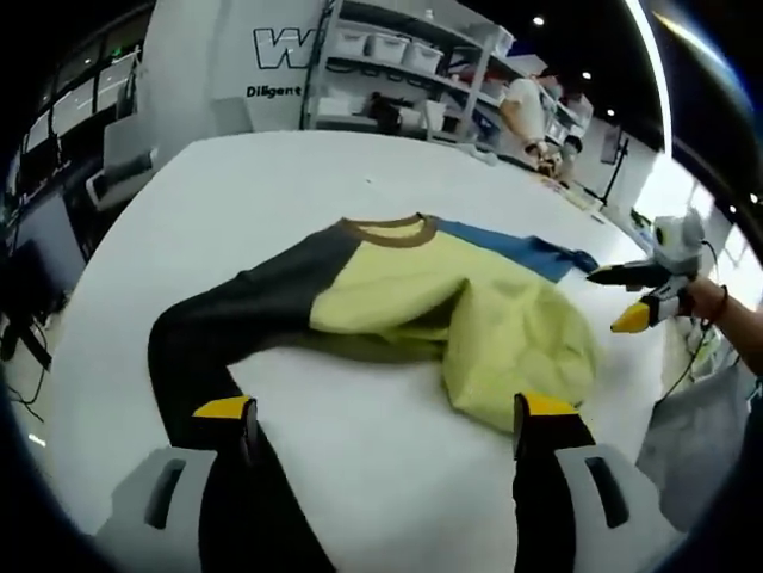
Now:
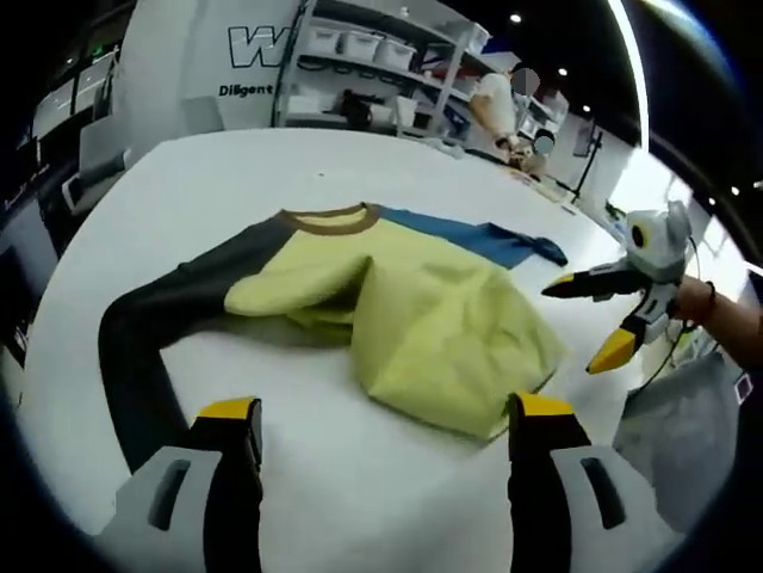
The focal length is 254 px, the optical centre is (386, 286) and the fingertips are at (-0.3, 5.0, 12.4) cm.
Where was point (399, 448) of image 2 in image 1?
[483, 458]
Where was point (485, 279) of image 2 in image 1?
[538, 293]
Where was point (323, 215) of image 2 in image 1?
[385, 225]
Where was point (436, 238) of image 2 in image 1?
[491, 251]
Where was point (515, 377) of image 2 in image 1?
[579, 388]
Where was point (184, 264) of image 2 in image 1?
[245, 272]
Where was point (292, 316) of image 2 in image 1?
[382, 334]
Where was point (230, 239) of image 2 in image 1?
[291, 248]
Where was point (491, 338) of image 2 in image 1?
[555, 352]
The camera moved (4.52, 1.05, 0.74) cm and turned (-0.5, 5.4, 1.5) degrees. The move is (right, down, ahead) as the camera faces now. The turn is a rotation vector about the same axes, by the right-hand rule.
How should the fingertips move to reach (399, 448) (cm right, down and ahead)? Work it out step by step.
Same point in image 1: (483, 458)
Lens distortion: too large to triangulate
Depth ≈ 13.6 cm
Right of the camera ≈ 0.8 cm
Down from the camera ≈ 10.2 cm
From the fingertips = (right, down, depth) − fingertips = (0.8, 10.2, 13.6) − (-0.3, 5.0, 12.4) = (1.1, 5.2, 1.2) cm
Between the fingers? no
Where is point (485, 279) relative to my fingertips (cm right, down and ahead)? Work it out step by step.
Same point in image 1: (538, 293)
Lens distortion: too large to triangulate
Depth ≈ 29.8 cm
Right of the camera ≈ 12.3 cm
Down from the camera ≈ -0.8 cm
From the fingertips = (right, down, depth) − fingertips = (12.3, -0.8, 29.8) − (-0.3, 5.0, 12.4) = (12.6, -5.8, 17.4) cm
Between the fingers? no
